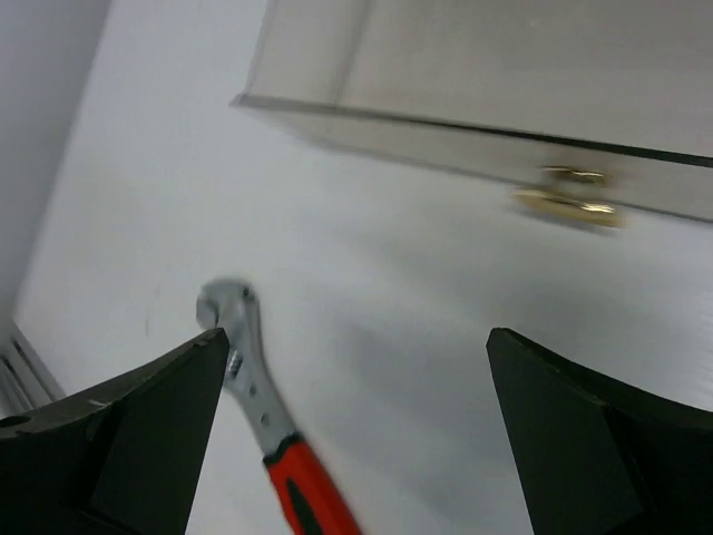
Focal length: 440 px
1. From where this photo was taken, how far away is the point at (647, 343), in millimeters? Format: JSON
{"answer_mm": 172}
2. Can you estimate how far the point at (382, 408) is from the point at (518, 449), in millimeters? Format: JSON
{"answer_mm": 116}
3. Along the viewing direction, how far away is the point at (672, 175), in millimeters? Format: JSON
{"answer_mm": 175}
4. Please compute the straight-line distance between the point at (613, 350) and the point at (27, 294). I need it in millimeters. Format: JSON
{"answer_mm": 598}
